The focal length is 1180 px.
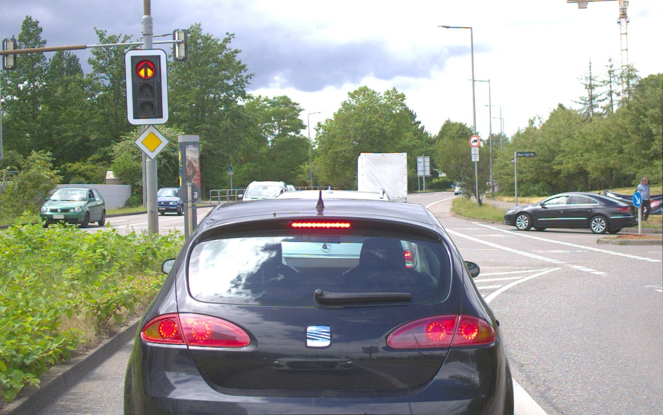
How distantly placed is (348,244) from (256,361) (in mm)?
813

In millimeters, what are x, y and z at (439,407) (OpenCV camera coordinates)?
(440, 808, 4721)

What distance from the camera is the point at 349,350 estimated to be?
4771 mm

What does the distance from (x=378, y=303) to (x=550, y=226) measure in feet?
121

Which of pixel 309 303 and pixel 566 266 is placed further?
pixel 566 266

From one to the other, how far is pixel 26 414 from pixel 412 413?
11.0 feet

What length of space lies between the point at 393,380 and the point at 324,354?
0.31 m

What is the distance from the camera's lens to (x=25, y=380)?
6.86 metres

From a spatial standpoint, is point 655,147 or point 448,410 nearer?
point 448,410

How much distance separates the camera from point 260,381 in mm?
4789

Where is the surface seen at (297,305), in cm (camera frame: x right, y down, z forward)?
(-14, 45, 528)

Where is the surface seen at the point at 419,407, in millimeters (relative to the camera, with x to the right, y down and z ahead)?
(373, 835, 4889)

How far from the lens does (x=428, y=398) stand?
15.9ft

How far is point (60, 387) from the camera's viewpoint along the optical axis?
8.28 m

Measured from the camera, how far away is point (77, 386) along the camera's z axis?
28.5 ft

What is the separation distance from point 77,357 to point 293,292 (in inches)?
168

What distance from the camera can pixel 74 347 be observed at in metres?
9.14

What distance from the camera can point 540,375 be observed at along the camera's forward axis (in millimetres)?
9742

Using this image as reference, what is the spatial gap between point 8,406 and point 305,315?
129 inches

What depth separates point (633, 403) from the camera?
8.55 m

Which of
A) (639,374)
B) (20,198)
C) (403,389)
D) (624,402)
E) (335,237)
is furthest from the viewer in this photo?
(20,198)

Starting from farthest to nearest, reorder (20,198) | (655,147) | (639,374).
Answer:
(20,198), (655,147), (639,374)

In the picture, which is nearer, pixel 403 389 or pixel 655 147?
pixel 403 389
